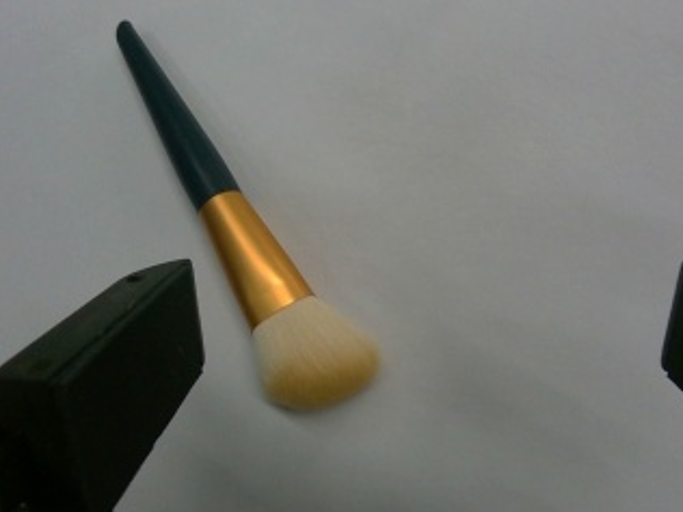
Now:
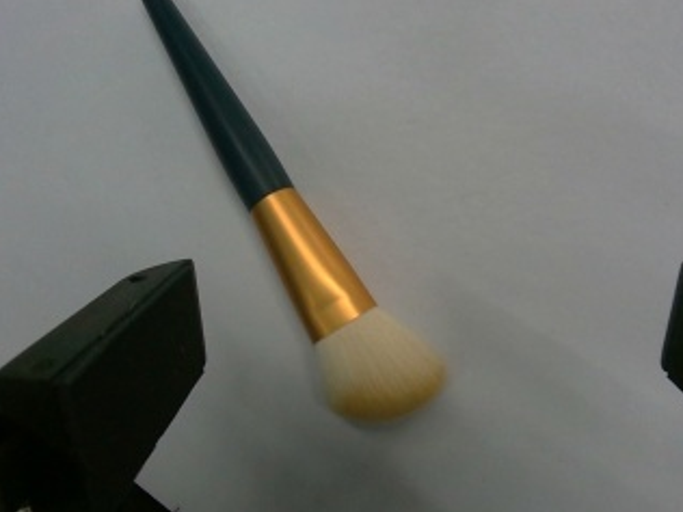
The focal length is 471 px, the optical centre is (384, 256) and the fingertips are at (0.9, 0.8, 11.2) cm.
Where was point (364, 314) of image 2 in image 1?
[299, 301]
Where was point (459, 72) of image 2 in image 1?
[394, 97]
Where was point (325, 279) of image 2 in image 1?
[263, 270]
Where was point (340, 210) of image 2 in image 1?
[284, 215]
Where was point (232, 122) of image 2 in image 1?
[188, 138]
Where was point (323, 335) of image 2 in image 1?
[260, 321]
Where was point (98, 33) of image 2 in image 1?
[77, 73]
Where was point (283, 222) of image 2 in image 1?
[226, 219]
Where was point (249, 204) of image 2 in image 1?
[198, 205]
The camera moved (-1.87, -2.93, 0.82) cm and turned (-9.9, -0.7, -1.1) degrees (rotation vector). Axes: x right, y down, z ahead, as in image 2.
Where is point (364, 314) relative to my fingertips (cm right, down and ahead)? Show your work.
Same point in image 1: (299, 301)
Lens distortion: small
With the camera's turn undone = (299, 301) rotated by (9.9, 0.7, 1.1) degrees = (305, 218)
Parallax in y = 218 - 314 = -96 px
Pixels from centre = 218 - 256 = -38 px
Depth = (focal length * move down - pixels from centre * move ahead) / parallax = (471 * (-2.93) - (-38) * 0.82) / (-96) = (-1380.03 - (-31.16)) / (-96) = -1348.87 / (-96) = 14.1 cm
Right of the camera = (x - centre x) * depth / focal length = (364 - 384) * 14.1 / 471 = -0.6 cm
Down from the camera = (y - centre y) * depth / focal length = (314 - 256) * 14.1 / 471 = 1.7 cm
From the fingertips = (right, down, depth) - fingertips = (-0.6, 1.7, 14.1) - (0.9, 0.8, 11.2) = (-1.5, 0.9, 2.9) cm
Is that point where the fingertips would close? no
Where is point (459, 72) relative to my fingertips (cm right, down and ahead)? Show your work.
Same point in image 1: (394, 97)
Lens distortion: small
With the camera's turn undone = (394, 97) rotated by (9.9, 0.7, 1.1) degrees = (405, 0)
Parallax in y = 0 - 72 = -72 px
Pixels from centre = 0 - 256 = -256 px
Depth = (focal length * move down - pixels from centre * move ahead) / parallax = (471 * (-2.93) - (-256) * 0.82) / (-72) = (-1380.03 - (-209.92)) / (-72) = -1170.11 / (-72) = 16.3 cm
Right of the camera = (x - centre x) * depth / focal length = (459 - 384) * 16.3 / 471 = 2.6 cm
Down from the camera = (y - centre y) * depth / focal length = (72 - 256) * 16.3 / 471 = -6.4 cm
From the fingertips = (right, down, depth) - fingertips = (2.6, -6.4, 16.3) - (0.9, 0.8, 11.2) = (1.7, -7.2, 5.1) cm
Is that point where the fingertips would close? no
